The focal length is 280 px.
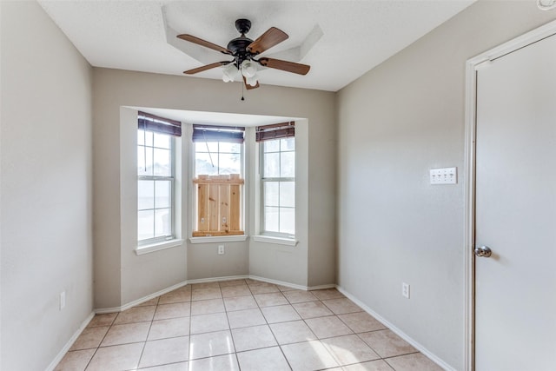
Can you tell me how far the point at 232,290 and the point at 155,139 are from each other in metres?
2.01

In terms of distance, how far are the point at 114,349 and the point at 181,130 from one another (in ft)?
7.70

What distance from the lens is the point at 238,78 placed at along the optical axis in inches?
119

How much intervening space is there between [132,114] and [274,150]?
1.71m

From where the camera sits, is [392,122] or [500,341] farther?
[392,122]

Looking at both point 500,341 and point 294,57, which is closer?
point 500,341

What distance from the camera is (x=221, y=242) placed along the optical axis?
368 cm

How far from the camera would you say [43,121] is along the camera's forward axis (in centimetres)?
185

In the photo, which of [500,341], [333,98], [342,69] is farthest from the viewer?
[333,98]

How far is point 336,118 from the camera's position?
3.44m

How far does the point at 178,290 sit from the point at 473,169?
10.4ft

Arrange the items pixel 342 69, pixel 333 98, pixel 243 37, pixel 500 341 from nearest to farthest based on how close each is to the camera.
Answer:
1. pixel 500 341
2. pixel 243 37
3. pixel 342 69
4. pixel 333 98

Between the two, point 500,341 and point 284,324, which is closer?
point 500,341

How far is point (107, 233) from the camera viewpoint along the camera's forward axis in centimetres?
277

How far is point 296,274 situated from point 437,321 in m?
1.70

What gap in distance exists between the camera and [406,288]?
233 cm

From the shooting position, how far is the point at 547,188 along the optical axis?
140cm

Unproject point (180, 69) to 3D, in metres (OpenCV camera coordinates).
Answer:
(-0.98, -1.16, 2.81)

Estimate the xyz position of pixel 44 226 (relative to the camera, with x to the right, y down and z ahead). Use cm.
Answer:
(-154, 27, 185)

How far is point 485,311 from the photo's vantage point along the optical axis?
67.2 inches

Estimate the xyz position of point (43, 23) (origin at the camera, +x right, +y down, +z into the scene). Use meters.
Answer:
(-1.55, -1.07, 1.85)

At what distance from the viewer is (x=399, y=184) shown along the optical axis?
242 cm

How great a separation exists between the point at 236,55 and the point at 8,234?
68.6 inches
